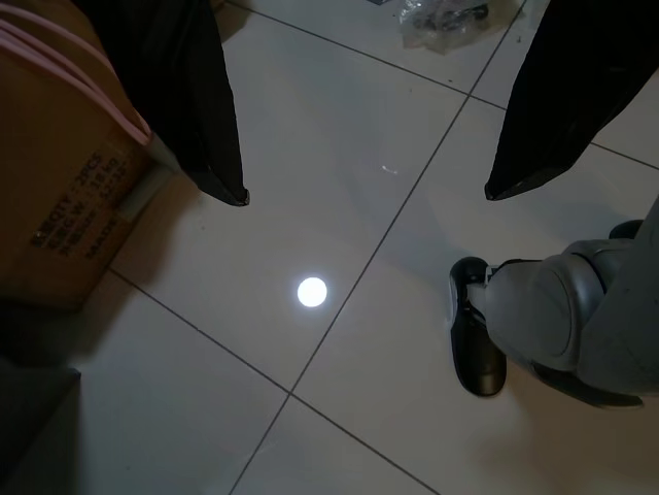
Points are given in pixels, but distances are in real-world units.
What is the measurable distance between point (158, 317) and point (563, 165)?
650mm

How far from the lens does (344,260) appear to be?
2.034ft

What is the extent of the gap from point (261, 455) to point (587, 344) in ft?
1.65

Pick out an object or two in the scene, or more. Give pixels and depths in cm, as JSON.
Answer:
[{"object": "cardboard box", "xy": [63, 196], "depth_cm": 53.7}]

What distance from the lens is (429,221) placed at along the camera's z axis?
24.49 inches

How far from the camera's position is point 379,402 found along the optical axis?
582 millimetres

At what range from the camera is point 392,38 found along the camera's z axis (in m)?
0.69

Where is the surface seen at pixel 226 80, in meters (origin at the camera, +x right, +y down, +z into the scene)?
(-0.021, -0.033, 0.084)

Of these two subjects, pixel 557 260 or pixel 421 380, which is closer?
pixel 557 260

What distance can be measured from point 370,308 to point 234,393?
23.4 centimetres

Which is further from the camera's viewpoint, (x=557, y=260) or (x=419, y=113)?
(x=419, y=113)

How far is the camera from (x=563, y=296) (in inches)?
8.84

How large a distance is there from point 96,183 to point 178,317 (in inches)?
8.84

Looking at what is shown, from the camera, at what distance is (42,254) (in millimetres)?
553

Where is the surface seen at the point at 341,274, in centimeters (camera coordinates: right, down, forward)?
(1.7, 4.7, 61.9)

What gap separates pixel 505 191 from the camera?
103 millimetres

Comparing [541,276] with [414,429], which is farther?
[414,429]

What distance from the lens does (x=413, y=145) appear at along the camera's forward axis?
2.134ft
